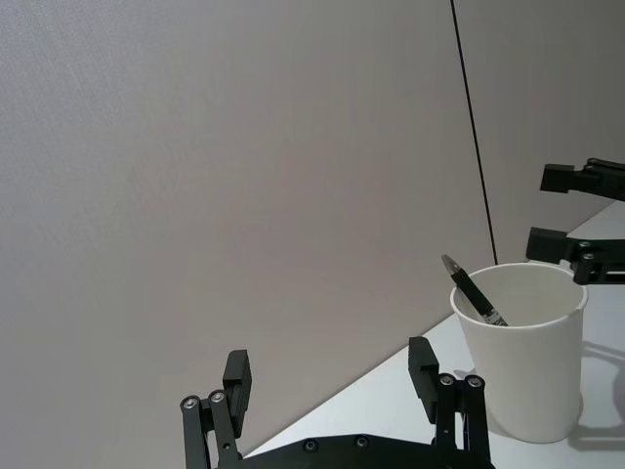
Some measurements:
line length point (47, 36) to the cup @ (523, 358):
0.380 meters
point (47, 36) distance from lens:
0.252 meters
distance between point (456, 78) and point (606, 342):
0.307 meters
Euclidean distance point (453, 126) to point (470, 413):
0.363 meters
point-to-point distance point (231, 293)–point (337, 428):
0.159 meters
